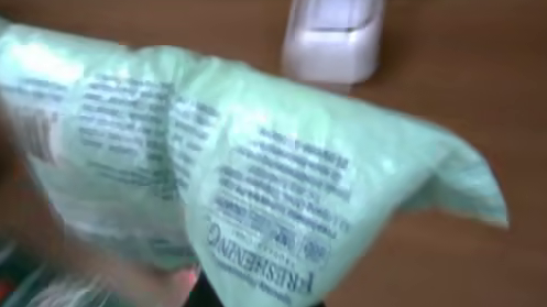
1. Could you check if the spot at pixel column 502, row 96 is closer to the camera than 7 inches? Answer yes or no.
No
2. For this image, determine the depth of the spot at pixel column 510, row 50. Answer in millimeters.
495 millimeters
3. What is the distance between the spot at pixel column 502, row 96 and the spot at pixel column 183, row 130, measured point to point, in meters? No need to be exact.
0.48 meters
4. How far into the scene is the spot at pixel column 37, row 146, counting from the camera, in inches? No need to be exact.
4 inches
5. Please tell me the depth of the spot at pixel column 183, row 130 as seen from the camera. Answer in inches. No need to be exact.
3 inches
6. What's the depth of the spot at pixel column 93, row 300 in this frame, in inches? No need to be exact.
13 inches
